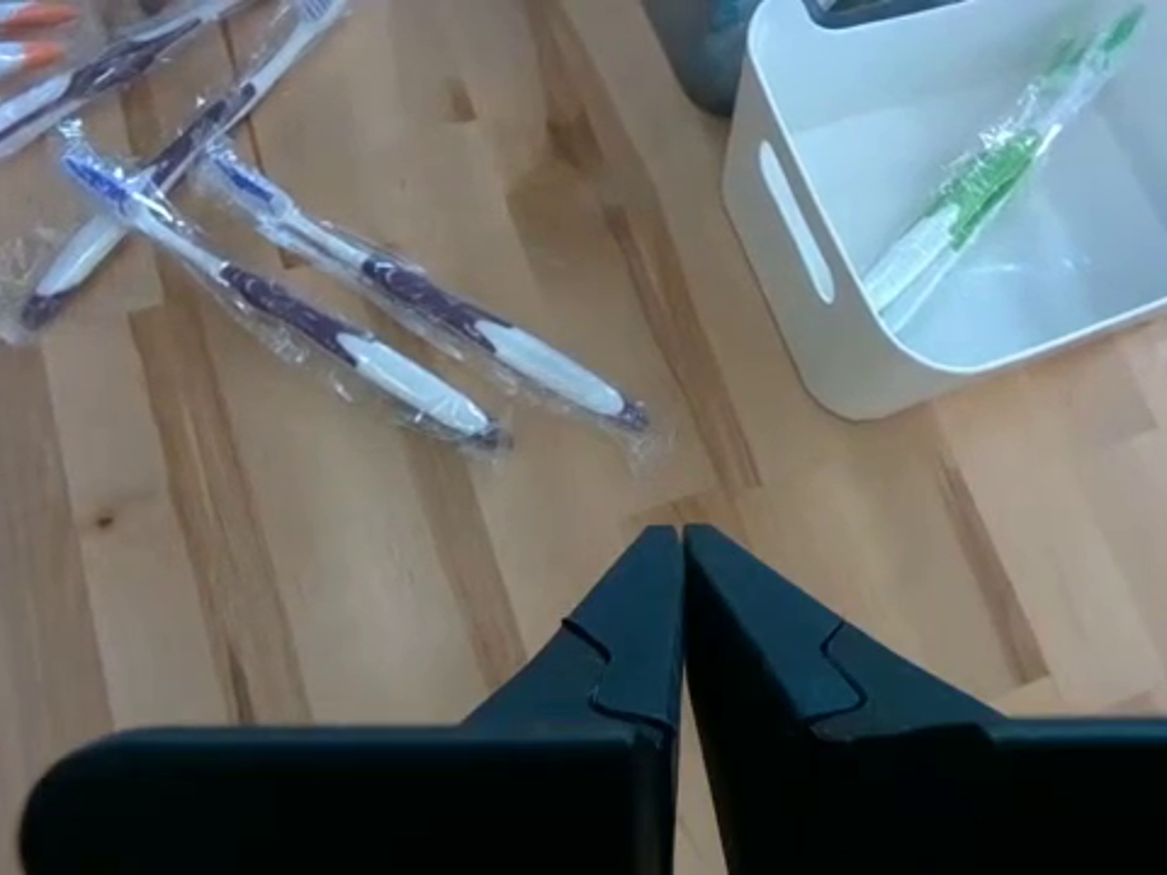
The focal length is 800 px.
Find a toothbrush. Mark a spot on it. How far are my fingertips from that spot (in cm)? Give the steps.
Where the fingertips would meet: at (697, 565), depth ≈ 10.9 cm
Toothbrush: at (373, 271), depth ≈ 29.6 cm
Ahead = object depth - fingertip depth = 29.6 - 10.9 = 18.7 cm
Right of the fingertips ≈ -10.3 cm
Down from the fingertips ≈ -7.8 cm
Straight-line distance = sqrt(ahead^2 + right^2 + down^2) = sqrt(18.7^2 + (-10.3)^2 + (-7.8)^2) = 22.7 cm
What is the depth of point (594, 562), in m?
0.28
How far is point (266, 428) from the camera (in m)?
0.28
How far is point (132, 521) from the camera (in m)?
0.27
